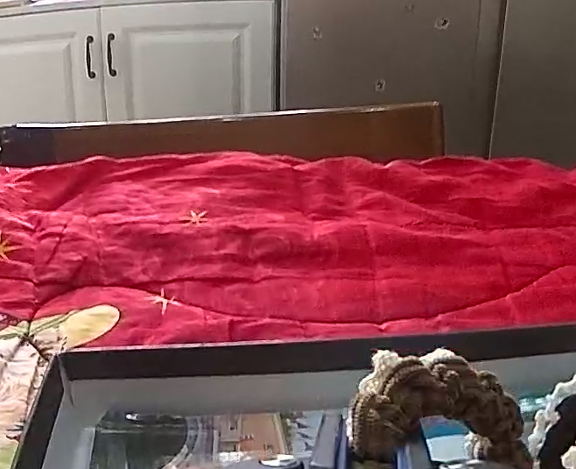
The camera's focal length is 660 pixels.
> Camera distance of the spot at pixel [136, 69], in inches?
approximately 64.4 inches
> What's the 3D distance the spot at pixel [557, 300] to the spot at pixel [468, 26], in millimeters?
approximately 1045 millimeters
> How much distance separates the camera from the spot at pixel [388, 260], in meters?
approximately 0.387 meters
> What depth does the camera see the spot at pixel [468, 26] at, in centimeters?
approximately 125.9 centimeters
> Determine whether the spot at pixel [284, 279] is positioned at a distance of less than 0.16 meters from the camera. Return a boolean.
false
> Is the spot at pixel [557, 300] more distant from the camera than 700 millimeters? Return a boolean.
false
